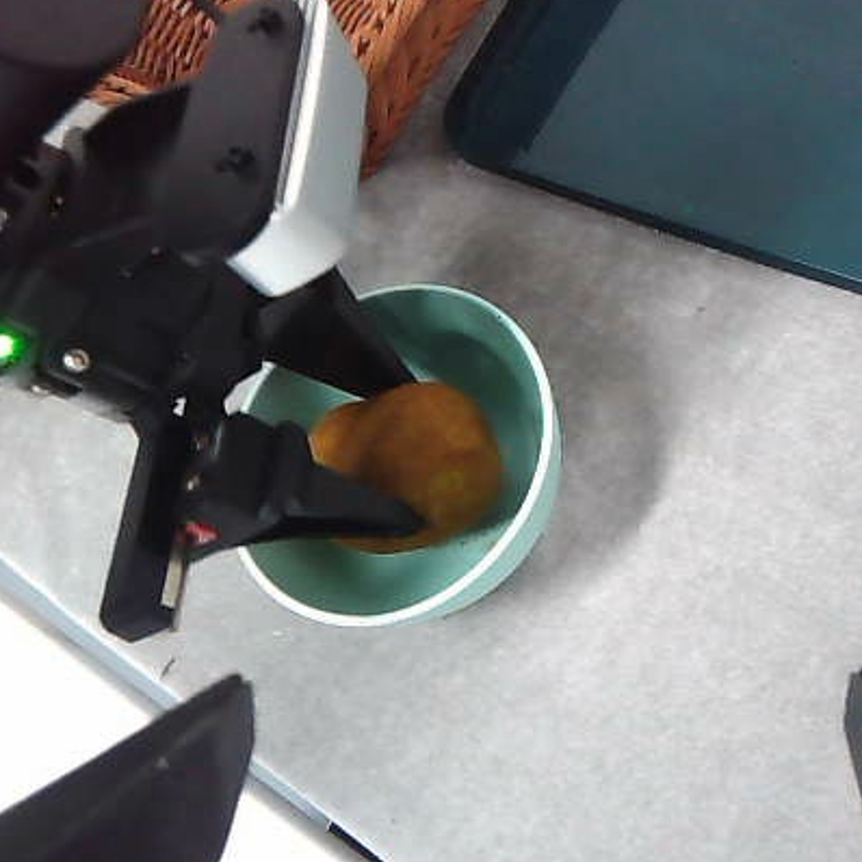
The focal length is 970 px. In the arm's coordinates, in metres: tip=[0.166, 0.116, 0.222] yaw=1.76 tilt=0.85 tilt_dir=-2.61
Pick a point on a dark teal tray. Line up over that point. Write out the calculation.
Dark teal tray: at (860, 107)
Spot straight below the gripper: (786, 822)
Gap right in the image ≈ 0.052 m
Gap up in the image ≈ 0.250 m
Image right, in the arm's axes = (cos(yaw), sin(yaw)) = (cos(1.76), sin(1.76)) = (-0.188, 0.982)
Image up, in the arm's axes = (-sin(yaw), cos(yaw)) = (-0.982, -0.188)
Move = gap right × image right + gap up × image up = 0.052 × (-0.188, 0.982) + 0.250 × (-0.982, -0.188) = (-0.255, 0.004) m
Target = tip + move = (0.166, 0.116) + (-0.255, 0.004) = (-0.089, 0.120) m
Distance to move = √((-0.255)² + 0.004²) = 0.255 m
Lined up before the move (within 0.02 m)? 0.255 ≥ 0.02, so no
